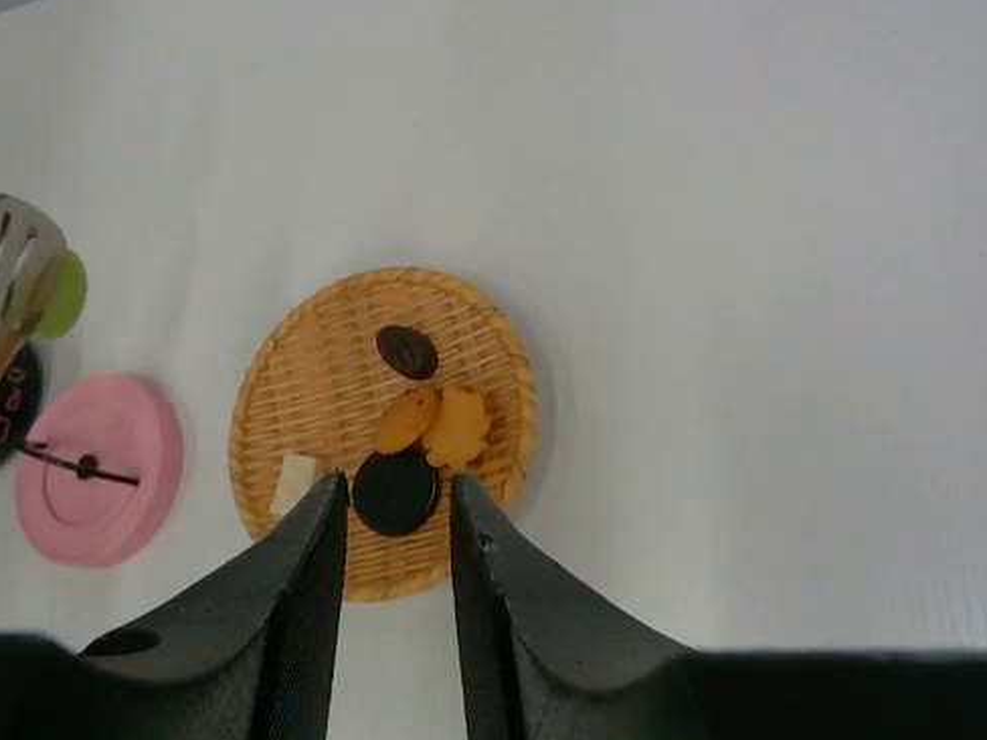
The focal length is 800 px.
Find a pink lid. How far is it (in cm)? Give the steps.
Position in the image: (77, 520)
Opposite edges: (76, 564), (123, 377)
Apparent size = √((123 − 76)² + (564 − 377)²) = 193 px
True size ≈ 11.8 cm
Depth = focal length × true size / apparent size = 800 × 11.8 / 193 = 48.9 cm
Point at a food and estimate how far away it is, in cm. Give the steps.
Position in the image: (456, 441)
Opposite edges: (441, 466), (478, 392)
Apparent size = √((478 − 441)² + (466 − 392)²) = 83 px
True size ≈ 4.1 cm
Depth = focal length × true size / apparent size = 800 × 4.1 / 83 = 39.5 cm
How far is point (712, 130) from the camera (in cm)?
40.8
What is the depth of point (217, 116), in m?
0.57
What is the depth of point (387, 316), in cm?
44.2
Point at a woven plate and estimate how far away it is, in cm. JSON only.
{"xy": [320, 385], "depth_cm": 44.9}
